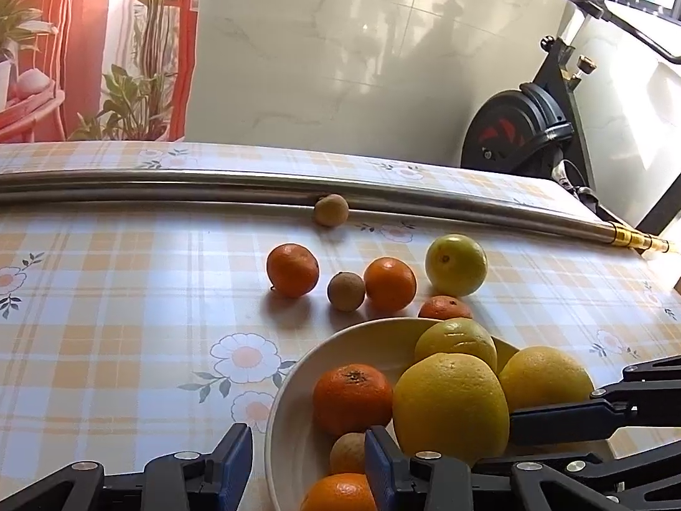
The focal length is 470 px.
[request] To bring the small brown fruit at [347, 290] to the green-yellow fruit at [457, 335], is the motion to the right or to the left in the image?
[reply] Right.
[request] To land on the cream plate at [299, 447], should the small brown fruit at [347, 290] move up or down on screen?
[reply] Down.
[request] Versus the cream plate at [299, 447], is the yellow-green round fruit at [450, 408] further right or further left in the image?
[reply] Right.
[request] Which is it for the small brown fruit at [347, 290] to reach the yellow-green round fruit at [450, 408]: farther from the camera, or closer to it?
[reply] Closer.
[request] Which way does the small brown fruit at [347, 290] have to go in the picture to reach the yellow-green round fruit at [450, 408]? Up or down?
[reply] Down.
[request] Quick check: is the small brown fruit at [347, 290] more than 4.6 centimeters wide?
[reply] No.
